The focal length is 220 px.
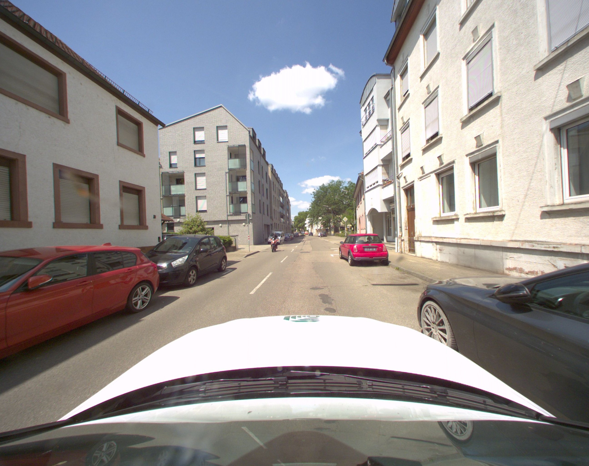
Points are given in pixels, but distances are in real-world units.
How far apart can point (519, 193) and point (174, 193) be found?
102 feet

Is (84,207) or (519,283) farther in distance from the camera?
(84,207)

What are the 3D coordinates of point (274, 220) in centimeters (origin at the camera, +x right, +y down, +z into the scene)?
(-506, -229, 4673)

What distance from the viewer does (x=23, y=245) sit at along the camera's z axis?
5587 millimetres

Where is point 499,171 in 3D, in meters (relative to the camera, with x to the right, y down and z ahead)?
(5.59, -1.66, 6.13)

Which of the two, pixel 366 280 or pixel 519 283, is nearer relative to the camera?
pixel 519 283

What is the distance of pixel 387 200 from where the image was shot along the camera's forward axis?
15292 millimetres

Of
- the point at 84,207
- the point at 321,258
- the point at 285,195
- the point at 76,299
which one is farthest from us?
the point at 285,195

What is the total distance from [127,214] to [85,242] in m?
2.17

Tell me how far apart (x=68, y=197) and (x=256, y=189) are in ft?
80.4

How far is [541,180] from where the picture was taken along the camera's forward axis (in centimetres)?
507

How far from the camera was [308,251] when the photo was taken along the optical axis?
1717 centimetres

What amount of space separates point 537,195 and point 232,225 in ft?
87.4

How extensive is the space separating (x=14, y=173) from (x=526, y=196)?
12802 millimetres

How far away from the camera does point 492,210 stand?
21.7 feet

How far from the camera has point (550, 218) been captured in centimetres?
493

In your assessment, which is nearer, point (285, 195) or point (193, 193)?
point (193, 193)

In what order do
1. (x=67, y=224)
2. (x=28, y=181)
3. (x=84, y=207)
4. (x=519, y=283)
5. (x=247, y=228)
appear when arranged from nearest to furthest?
(x=519, y=283), (x=28, y=181), (x=67, y=224), (x=84, y=207), (x=247, y=228)

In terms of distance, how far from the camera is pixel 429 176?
968cm

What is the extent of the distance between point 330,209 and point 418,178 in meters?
56.5

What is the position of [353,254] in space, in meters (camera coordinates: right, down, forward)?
(2.38, 0.98, 9.57)

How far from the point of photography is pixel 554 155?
488cm

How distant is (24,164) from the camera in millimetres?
5659
